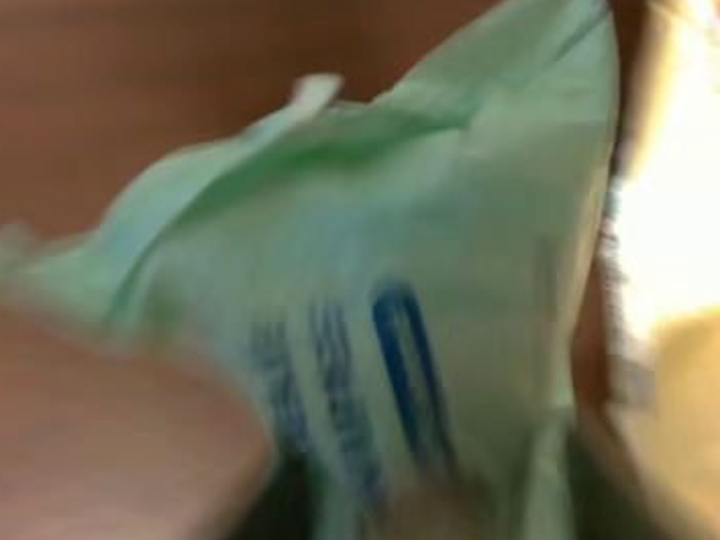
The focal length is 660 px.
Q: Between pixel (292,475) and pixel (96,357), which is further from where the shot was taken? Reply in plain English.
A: I think pixel (96,357).
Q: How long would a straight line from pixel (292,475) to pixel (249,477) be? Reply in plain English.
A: It comes to 14 centimetres.
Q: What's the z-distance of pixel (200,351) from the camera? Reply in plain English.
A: Close to 20 centimetres.
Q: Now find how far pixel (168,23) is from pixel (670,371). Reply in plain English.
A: Close to 19 centimetres.
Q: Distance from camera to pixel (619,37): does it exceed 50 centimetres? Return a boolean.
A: False
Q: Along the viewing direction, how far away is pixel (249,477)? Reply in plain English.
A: Estimated at 21 centimetres.
